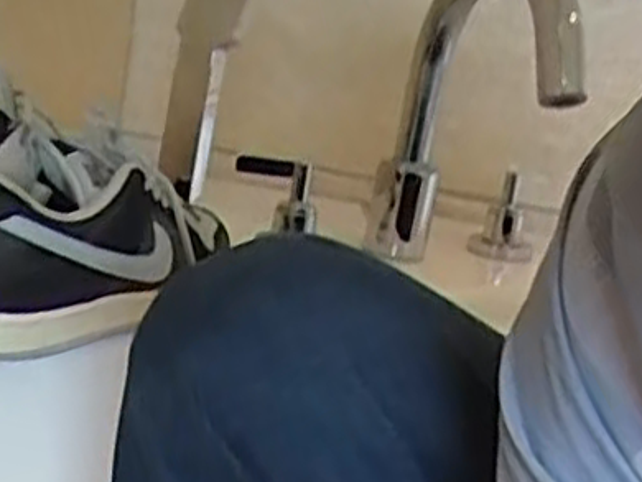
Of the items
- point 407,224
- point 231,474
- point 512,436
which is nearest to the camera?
point 512,436

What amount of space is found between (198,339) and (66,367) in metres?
0.20

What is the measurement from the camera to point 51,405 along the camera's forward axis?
54.8cm

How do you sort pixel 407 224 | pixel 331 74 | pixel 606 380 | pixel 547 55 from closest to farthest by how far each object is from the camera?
pixel 606 380, pixel 547 55, pixel 407 224, pixel 331 74

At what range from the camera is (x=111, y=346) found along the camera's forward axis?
0.58 m

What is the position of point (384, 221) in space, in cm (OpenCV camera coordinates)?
(5.4, -1.7, 92.6)

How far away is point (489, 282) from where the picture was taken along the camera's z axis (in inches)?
38.06

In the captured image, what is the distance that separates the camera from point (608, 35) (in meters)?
1.03

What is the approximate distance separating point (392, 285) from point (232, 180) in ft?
2.05

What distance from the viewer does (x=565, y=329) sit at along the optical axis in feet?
0.93

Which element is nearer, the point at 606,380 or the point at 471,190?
the point at 606,380

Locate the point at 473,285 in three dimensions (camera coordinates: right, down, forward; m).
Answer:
(0.137, 0.041, 0.975)

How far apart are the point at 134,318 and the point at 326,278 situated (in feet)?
0.74

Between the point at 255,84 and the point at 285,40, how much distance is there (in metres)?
0.05

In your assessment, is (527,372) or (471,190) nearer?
(527,372)

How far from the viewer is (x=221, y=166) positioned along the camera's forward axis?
0.98 meters

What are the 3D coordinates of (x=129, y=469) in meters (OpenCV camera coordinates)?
(-0.076, 0.091, 0.416)

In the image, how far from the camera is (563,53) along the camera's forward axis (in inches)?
28.13

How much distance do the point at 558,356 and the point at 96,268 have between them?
309 millimetres

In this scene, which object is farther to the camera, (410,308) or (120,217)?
(120,217)

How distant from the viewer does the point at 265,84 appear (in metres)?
1.03

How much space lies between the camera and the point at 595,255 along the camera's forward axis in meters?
0.28

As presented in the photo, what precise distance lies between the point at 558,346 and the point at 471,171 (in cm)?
85.6
